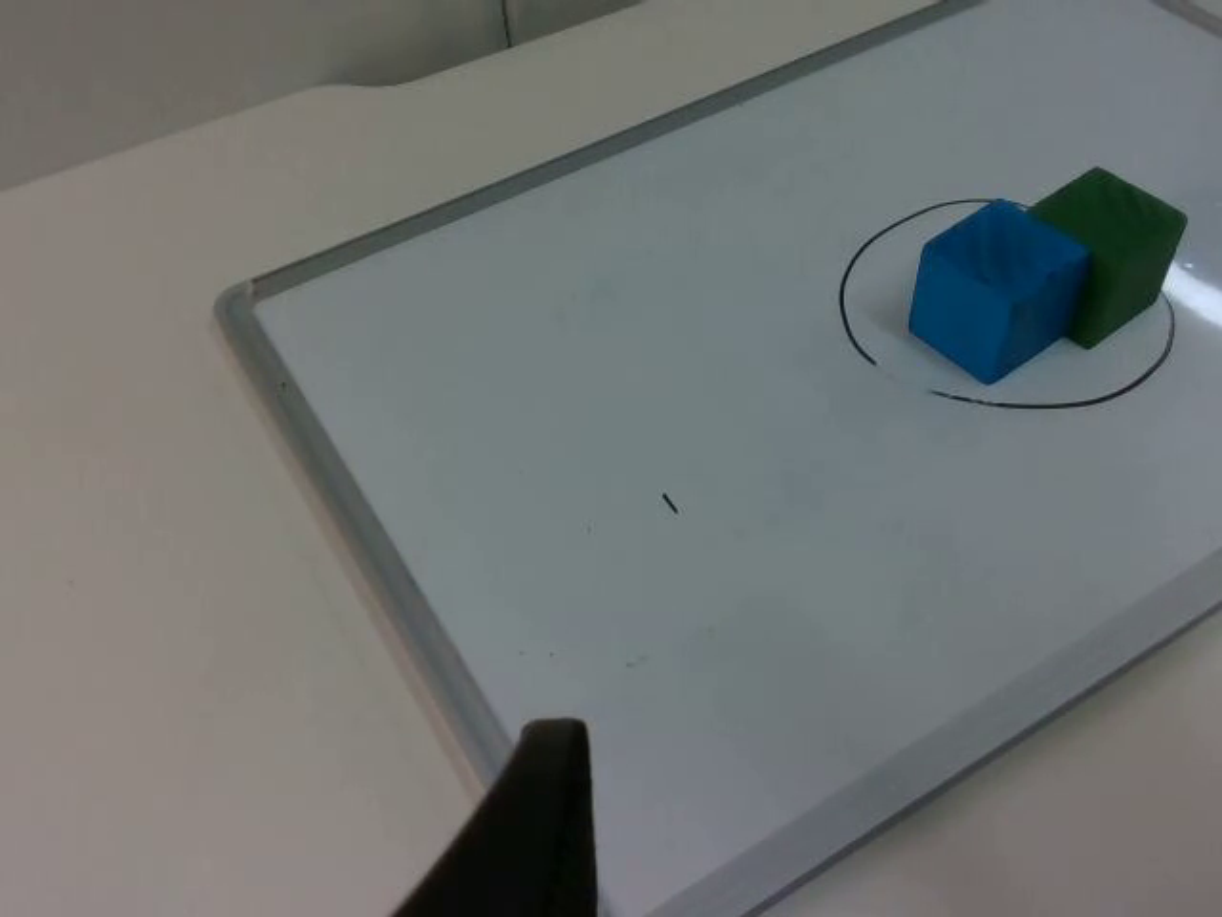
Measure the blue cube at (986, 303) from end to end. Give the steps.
Actual size ≈ 6.7 cm
Edge pixels: (953, 359), (1036, 220)
Size in pixels = √((1036 − 953)² + (359 − 220)²) = 162 px
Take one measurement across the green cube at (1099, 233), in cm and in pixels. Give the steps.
Actual size ≈ 6.5 cm
Edge pixels: (1068, 184), (1145, 306)
Size in pixels = √((1145 − 1068)² + (306 − 184)²) = 144 px
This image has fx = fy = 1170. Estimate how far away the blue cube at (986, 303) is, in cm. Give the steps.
Depth = focal length × actual size ÷ size in pixels = 1170 × 6.7 ÷ 162 = 48.4 cm
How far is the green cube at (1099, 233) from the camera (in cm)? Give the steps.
Depth = focal length × actual size ÷ size in pixels = 1170 × 6.5 ÷ 144 = 52.8 cm
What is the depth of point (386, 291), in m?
0.59
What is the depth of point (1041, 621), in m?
0.44
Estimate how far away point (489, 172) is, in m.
0.65
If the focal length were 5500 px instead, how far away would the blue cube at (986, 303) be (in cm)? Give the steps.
Depth = focal length × actual size ÷ size in pixels = 5500 × 6.7 ÷ 162 = 227.5 cm
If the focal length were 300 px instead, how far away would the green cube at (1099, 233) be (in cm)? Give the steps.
Depth = focal length × actual size ÷ size in pixels = 300 × 6.5 ÷ 144 = 13.5 cm
